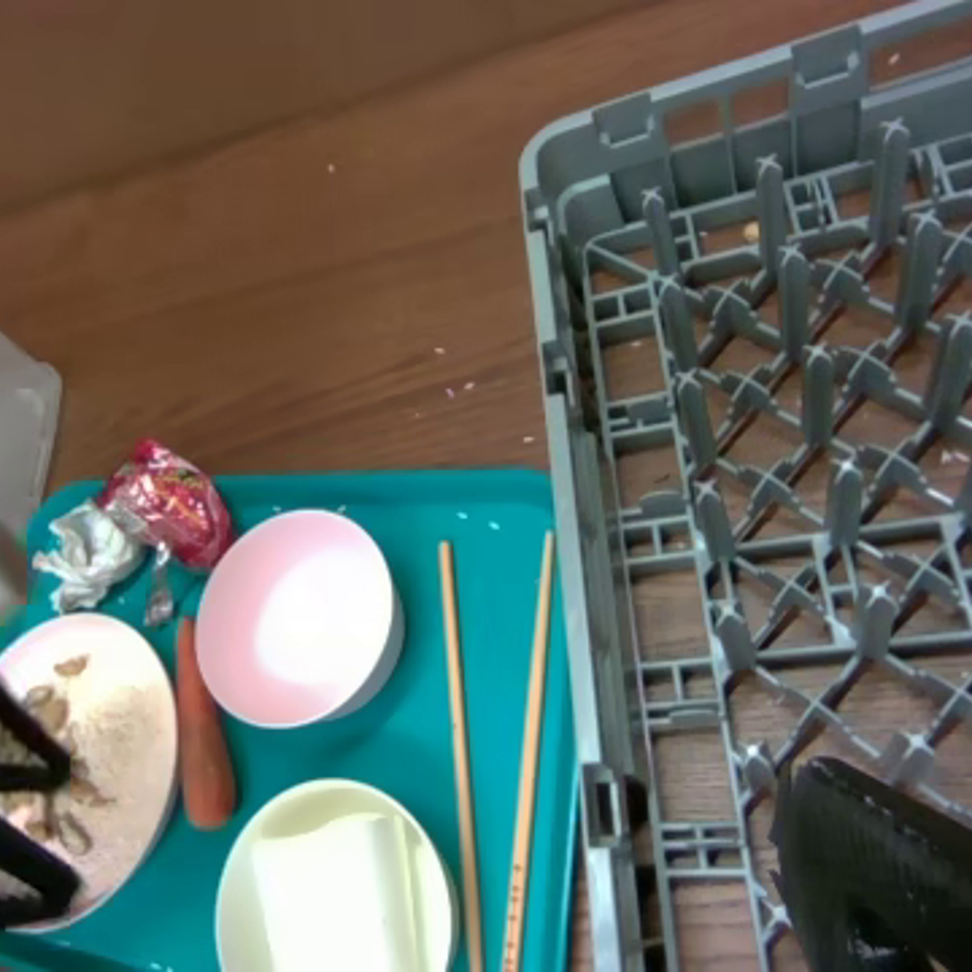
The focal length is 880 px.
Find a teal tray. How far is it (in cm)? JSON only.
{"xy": [484, 511], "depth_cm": 49.6}
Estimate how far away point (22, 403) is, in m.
0.662
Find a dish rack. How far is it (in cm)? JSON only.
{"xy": [970, 584], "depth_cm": 37.2}
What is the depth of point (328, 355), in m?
0.600
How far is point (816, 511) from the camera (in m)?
0.417
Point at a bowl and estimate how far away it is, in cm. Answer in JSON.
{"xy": [298, 608], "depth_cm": 51.2}
